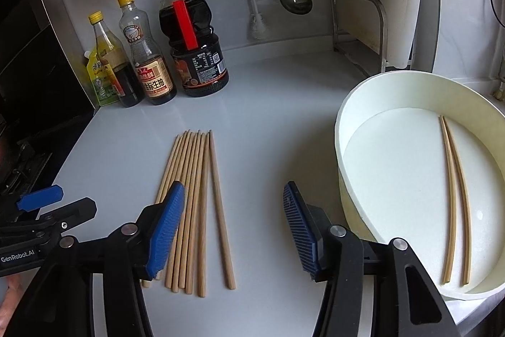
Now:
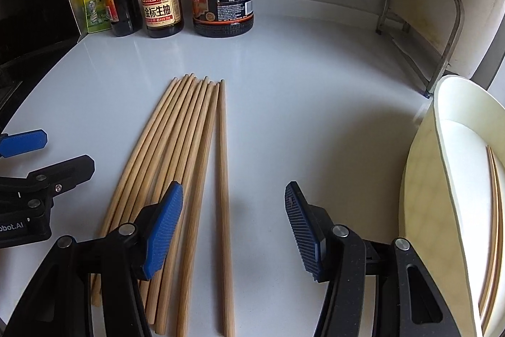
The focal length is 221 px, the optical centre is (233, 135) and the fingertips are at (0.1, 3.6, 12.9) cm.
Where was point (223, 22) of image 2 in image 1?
[204, 83]
